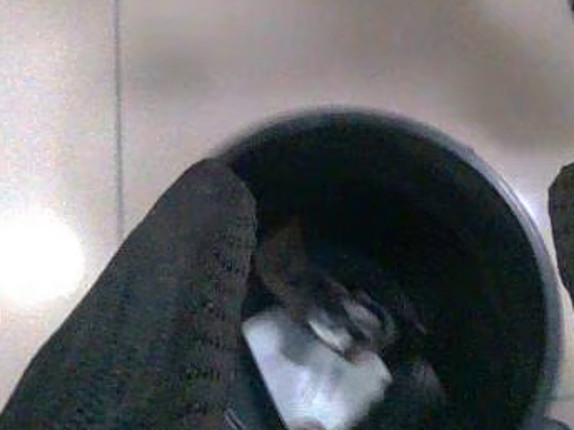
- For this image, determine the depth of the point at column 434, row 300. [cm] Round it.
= 57
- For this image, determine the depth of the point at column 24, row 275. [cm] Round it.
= 65
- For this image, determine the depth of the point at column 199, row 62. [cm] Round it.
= 72
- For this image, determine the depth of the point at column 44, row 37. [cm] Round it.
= 72
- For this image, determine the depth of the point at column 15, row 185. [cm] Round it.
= 68
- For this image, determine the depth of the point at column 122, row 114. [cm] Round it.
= 70
